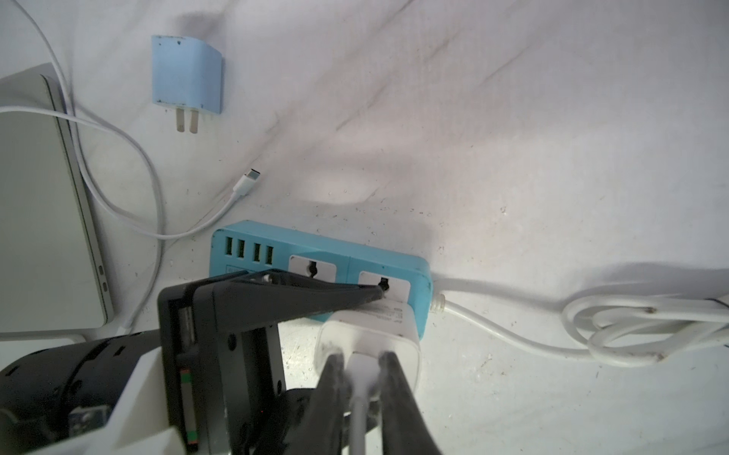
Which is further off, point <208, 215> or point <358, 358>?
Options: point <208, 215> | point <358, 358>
point <208, 215>
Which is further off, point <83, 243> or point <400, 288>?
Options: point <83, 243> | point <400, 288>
point <83, 243>
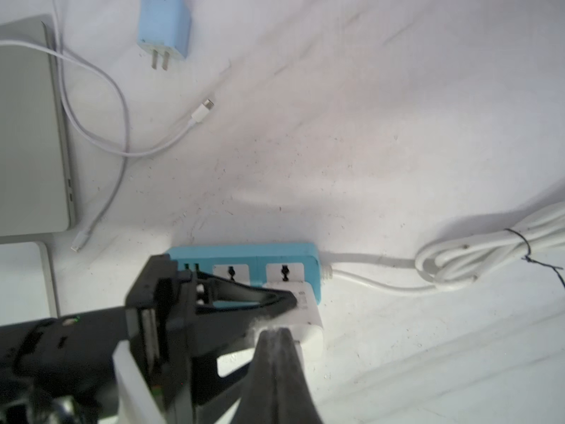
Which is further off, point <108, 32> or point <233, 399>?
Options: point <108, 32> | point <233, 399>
point <108, 32>
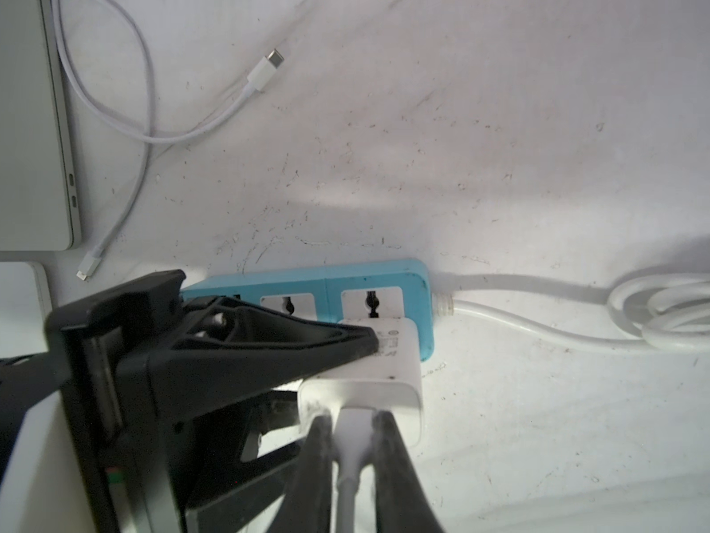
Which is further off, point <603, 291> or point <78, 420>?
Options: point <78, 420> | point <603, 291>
point <603, 291>
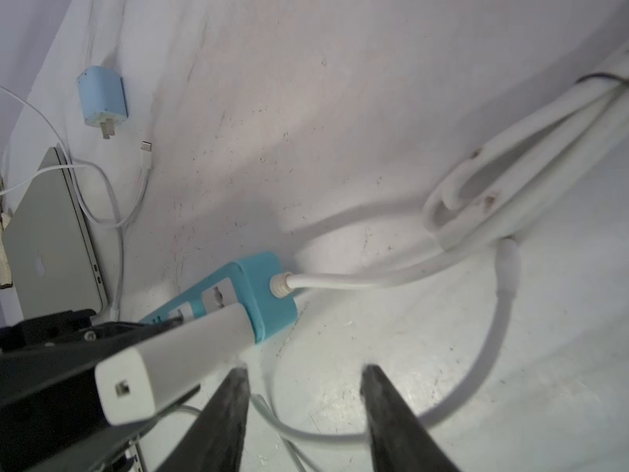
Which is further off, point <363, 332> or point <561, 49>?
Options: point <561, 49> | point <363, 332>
point <363, 332>
